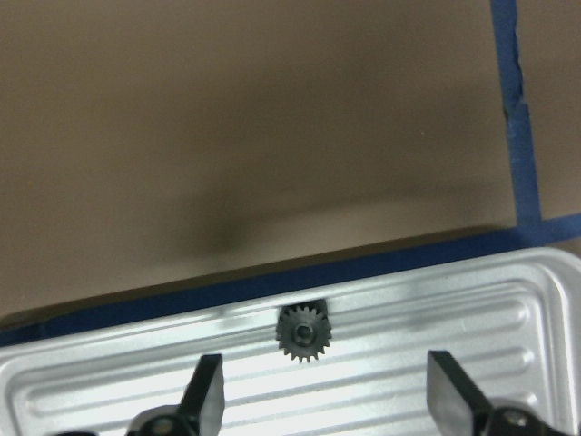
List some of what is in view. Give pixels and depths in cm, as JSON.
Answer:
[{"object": "silvery tray", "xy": [381, 352], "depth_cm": 17.4}]

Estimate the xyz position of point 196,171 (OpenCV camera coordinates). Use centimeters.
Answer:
(-3.8, -1.8, 16.5)

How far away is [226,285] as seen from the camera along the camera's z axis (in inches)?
6.72

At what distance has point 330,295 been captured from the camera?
0.543 feet

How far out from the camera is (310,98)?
0.535ft

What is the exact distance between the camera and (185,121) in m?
0.163

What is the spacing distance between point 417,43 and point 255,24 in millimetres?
62

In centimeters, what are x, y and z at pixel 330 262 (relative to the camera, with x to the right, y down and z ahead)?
(1.5, 1.8, 17.0)

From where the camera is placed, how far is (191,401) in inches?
4.66

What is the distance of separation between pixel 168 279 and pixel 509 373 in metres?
0.147

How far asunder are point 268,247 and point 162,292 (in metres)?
0.047

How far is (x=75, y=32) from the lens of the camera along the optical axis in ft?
0.520

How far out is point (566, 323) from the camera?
0.173m

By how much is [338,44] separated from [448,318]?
11.7cm

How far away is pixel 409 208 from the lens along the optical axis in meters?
0.168
